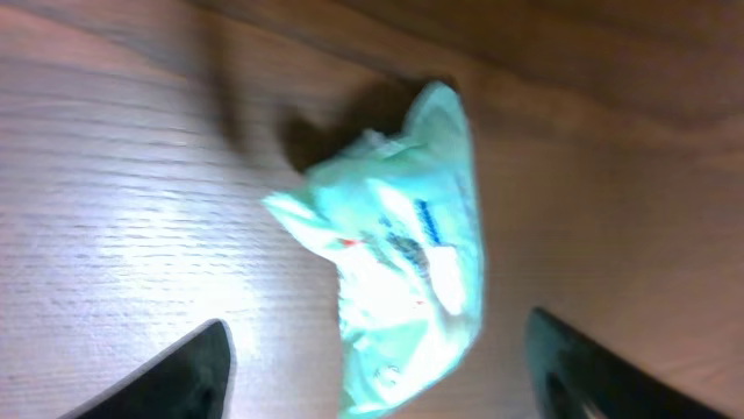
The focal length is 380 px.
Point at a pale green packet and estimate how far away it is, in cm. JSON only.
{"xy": [380, 213], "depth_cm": 11.6}
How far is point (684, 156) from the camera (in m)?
0.20
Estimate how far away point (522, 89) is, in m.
0.15
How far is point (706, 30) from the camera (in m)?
0.17
